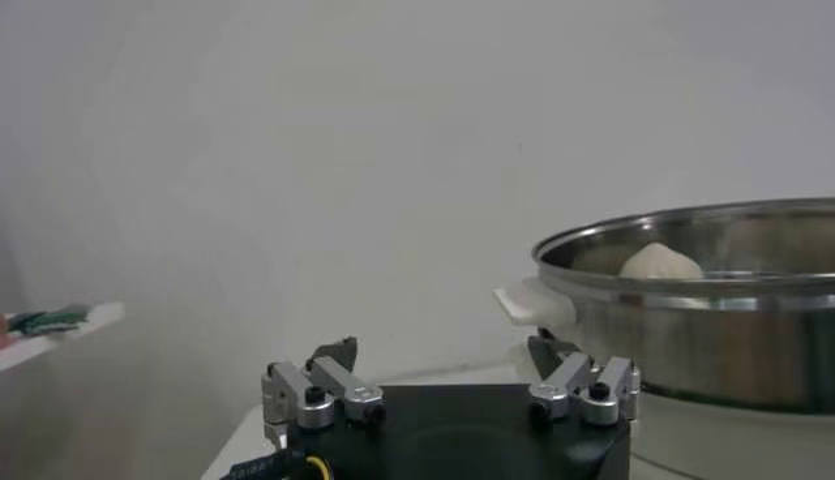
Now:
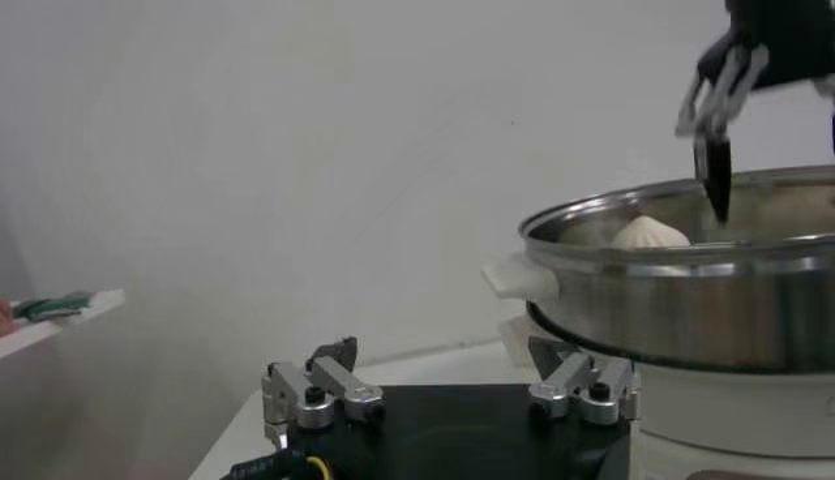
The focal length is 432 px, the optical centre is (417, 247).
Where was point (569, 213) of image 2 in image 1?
[582, 237]
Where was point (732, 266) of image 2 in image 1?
[754, 301]
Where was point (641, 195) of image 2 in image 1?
[654, 220]
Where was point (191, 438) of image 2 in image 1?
[184, 456]
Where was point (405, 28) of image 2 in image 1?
[414, 48]
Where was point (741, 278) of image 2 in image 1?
[764, 313]
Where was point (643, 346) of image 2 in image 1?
[663, 379]
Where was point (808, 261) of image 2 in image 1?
[832, 298]
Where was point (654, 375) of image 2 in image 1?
[673, 407]
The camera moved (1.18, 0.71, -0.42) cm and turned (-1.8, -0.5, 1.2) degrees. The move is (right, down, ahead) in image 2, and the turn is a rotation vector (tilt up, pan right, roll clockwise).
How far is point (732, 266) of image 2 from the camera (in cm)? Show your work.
In image 1: (754, 301)
Lens distortion: small
Corrected for the turn = (754, 301) rotated by (1.8, 0.5, -1.2) degrees = (760, 280)
Shift in x = 760 − 732 = 28 px
Pixels from centre = 760 − 417 = 343 px
Depth = (focal length × move right − pixels from centre × move ahead) / shift = (432 × 1.18 − 343 × (-0.42)) / 28 = (509.76 − (-144.06)) / 28 = 653.82 / 28 = 23.4 cm
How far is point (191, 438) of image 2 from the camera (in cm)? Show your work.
In image 1: (184, 456)
Lens distortion: small
Corrected for the turn = (184, 456) rotated by (1.8, 0.5, -1.2) degrees = (196, 443)
Shift in x = 196 − 191 = 5 px, too small to triangulate
Depth by eye ≈ 73.0 cm
